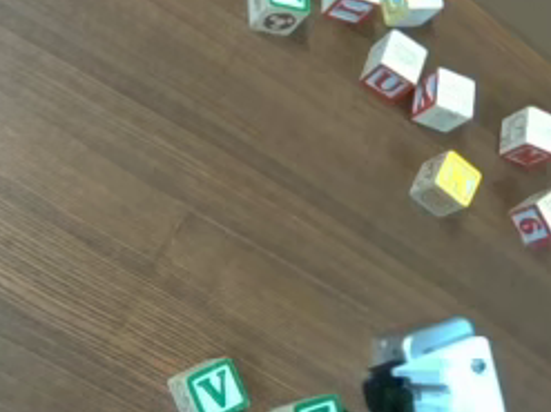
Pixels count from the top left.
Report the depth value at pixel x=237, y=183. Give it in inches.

The camera is 18.1 in from pixel x=237, y=183.

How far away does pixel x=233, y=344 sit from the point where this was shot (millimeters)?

427 mm from the camera.

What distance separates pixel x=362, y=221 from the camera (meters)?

About 0.493 m from the camera.

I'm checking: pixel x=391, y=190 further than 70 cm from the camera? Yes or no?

no

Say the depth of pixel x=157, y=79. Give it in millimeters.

456 mm.

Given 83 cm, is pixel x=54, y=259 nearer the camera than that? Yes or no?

yes

